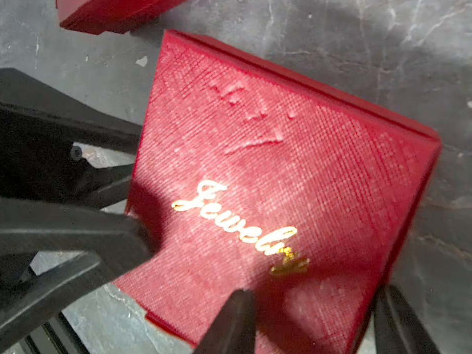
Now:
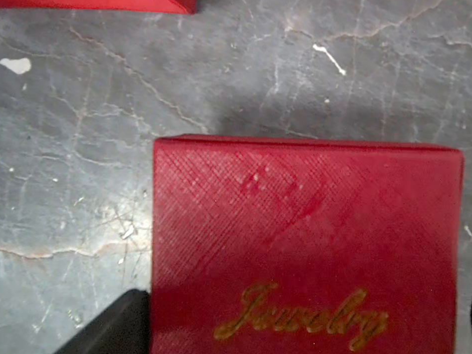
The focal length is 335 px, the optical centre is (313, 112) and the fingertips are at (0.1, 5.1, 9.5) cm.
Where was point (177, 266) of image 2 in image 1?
[159, 137]
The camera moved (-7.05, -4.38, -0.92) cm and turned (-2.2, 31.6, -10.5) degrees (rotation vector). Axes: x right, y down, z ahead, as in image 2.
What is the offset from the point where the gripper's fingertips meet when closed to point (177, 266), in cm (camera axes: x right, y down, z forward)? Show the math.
In image 1: (159, 137)
Lens distortion: small
Corrected for the turn = (159, 137) rotated by (2.2, -31.6, 10.5) degrees = (-190, 64)
Parallax in x = -190 - 177 = -367 px
Pixels from centre = -190 - 313 = -503 px
Depth = (focal length * move right - pixels from centre * move ahead) / parallax = (335 * (-7.05) - (-503) * (-0.92)) / (-367) = (-2361.75 - 462.76) / (-367) = -2824.51 / (-367) = 7.7 cm
Right of the camera: about -3.1 cm
Down from the camera: about 3.3 cm
Offset = (right, down, depth) - fingertips = (-3.1, 3.3, 7.7) - (0.1, 5.1, 9.5) = (-3.2, -1.8, -1.8) cm
Is that point where the fingertips would close? no
